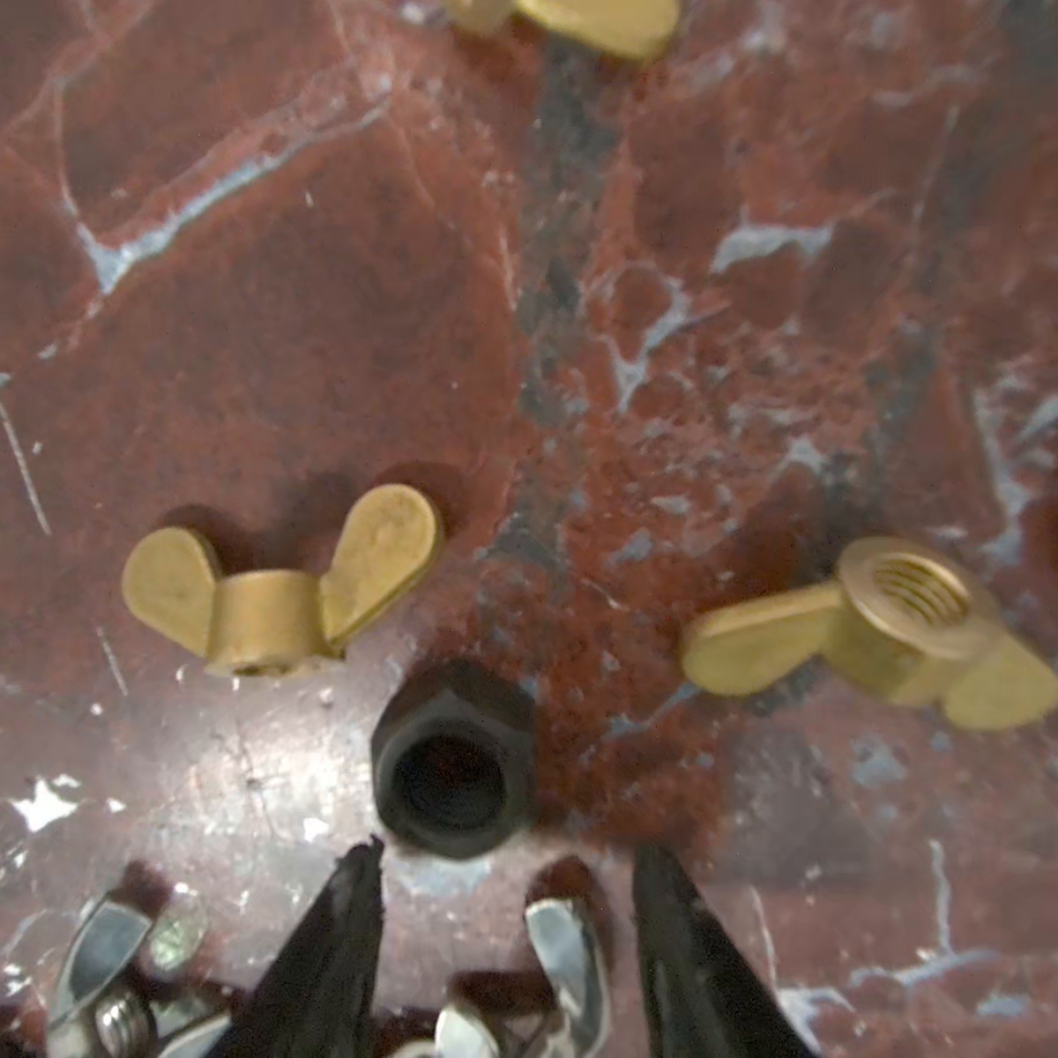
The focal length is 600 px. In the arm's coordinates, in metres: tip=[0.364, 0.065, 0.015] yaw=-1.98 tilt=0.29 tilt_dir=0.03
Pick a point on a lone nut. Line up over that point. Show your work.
Lone nut: pixel (453, 760)
Where the gripper would land: (498, 841)
Offset right in the picture ~ -0.006 m
Offset up in the picture ~ 0.018 m
Picture right, in the arm's axes = (cos(yaw), sin(yaw)) = (cos(-1.98), sin(-1.98)) = (-0.398, -0.917)
Picture up, in the arm's axes = (-sin(yaw), cos(yaw)) = (0.917, -0.398)
Move = offset right * picture right + offset up * picture up = -0.006 * (-0.398, -0.917) + 0.018 * (0.917, -0.398) = (0.019, -0.002) m
Goal = tip + move = (0.364, 0.065) + (0.019, -0.002) = (0.383, 0.063) m
Length of the move = sqrt(0.019**2 + (-0.002)**2) = 0.019 m
Already lined up (within 0.02 m)? 0.019 < 0.02, so yes
